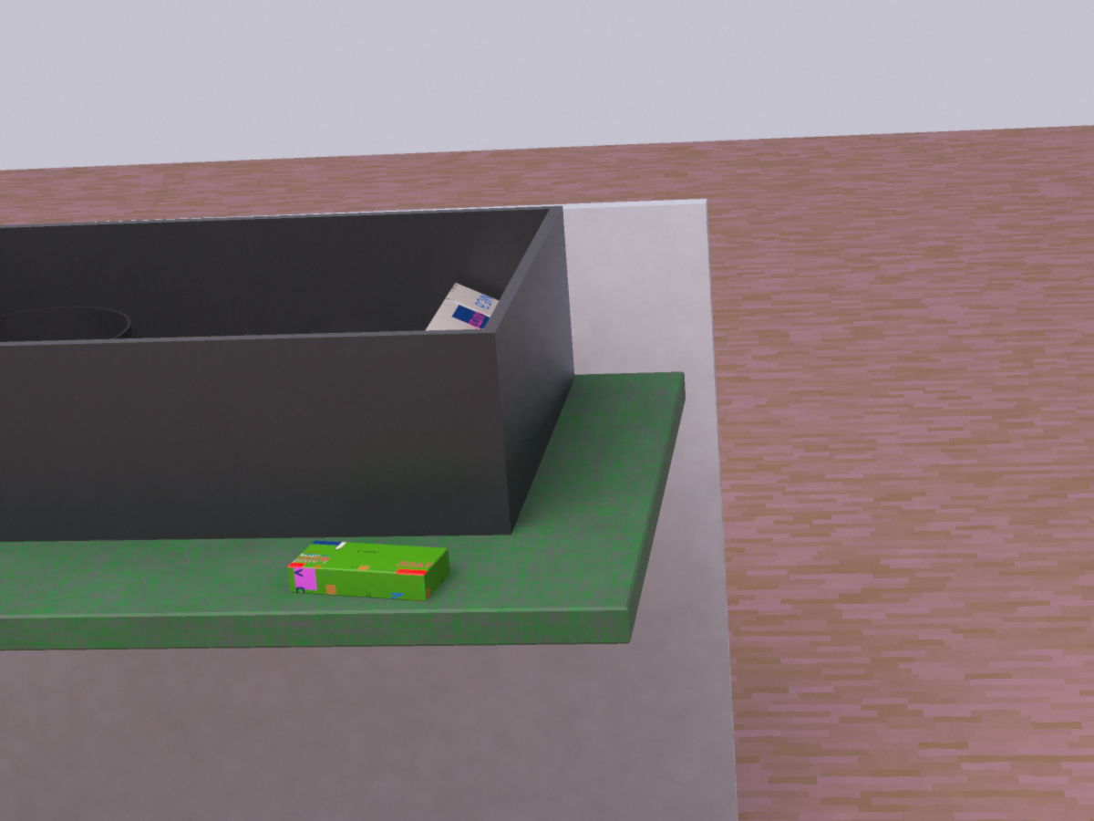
camera to the box at [369, 570] distance pls
Measure in metres.
1.82 m from the camera.

dist the box at [369, 570] to the spot at pixel [125, 213] (metres)?
Close to 4.54 m.

What distance separates the spot at pixel [323, 411] from the camera (metres)?
Maybe 1.92 m.

How far does the camera sit from the spot at pixel [121, 496] (metres)?
The spot at pixel [121, 496] sits about 1.97 m away.

If I'm looking through this camera, how far away is the spot at pixel [650, 525] (metres)?
Roughly 1.95 m.

